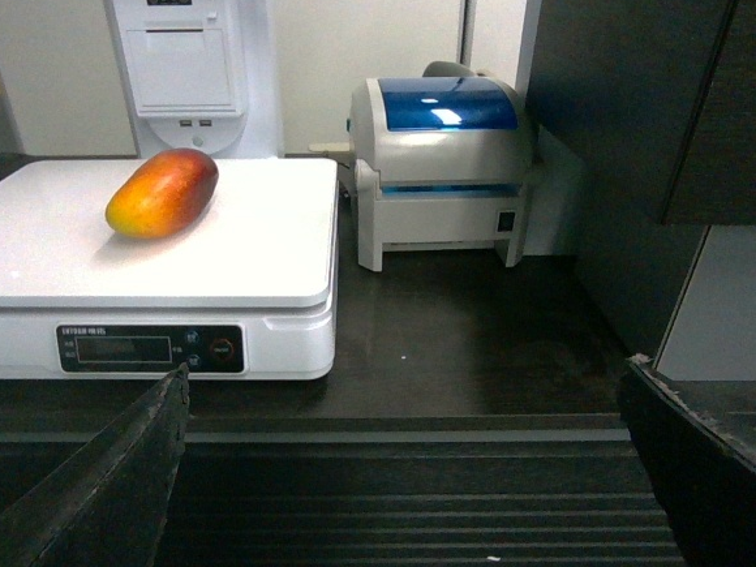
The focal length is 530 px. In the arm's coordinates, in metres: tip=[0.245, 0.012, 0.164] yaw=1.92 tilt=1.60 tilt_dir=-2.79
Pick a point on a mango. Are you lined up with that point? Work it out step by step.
Mango: pixel (163, 193)
Where the gripper would land, going straight down: below the picture
Gap right in the picture ≈ -0.158 m
Gap up in the picture ≈ 0.303 m
Picture right, in the arm's axes = (cos(yaw), sin(yaw)) = (cos(1.92), sin(1.92)) = (-0.342, 0.940)
Picture up, in the arm's axes = (-sin(yaw), cos(yaw)) = (-0.940, -0.342)
Move = gap right × picture right + gap up × picture up = -0.158 × (-0.342, 0.940) + 0.303 × (-0.940, -0.342) = (-0.231, -0.252) m
Goal = tip + move = (0.245, 0.012) + (-0.231, -0.252) = (0.014, -0.240) m
Length of the move = √((-0.231)² + (-0.252)²) = 0.342 m
Lined up (within 0.02 m)? 0.342 ≥ 0.02, so no
